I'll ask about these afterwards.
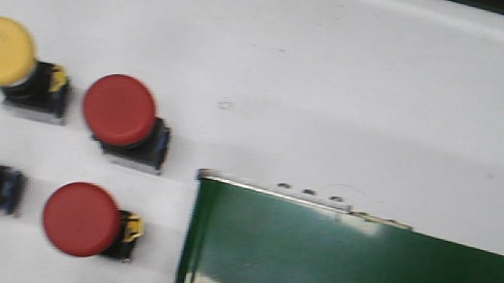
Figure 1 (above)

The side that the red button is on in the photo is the left.
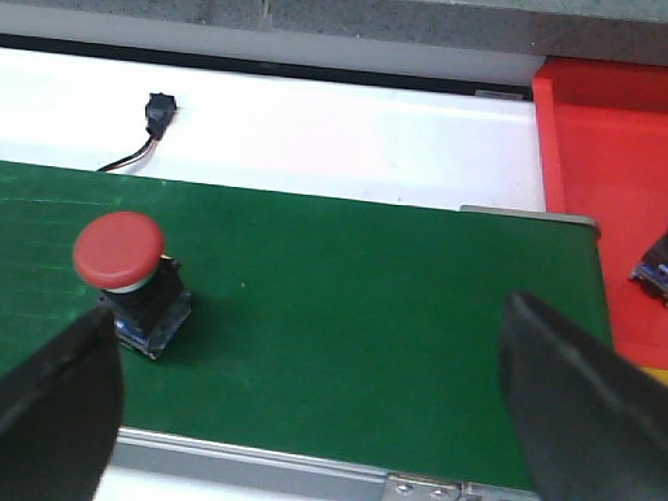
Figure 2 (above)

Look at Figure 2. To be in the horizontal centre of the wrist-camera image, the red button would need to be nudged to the right.
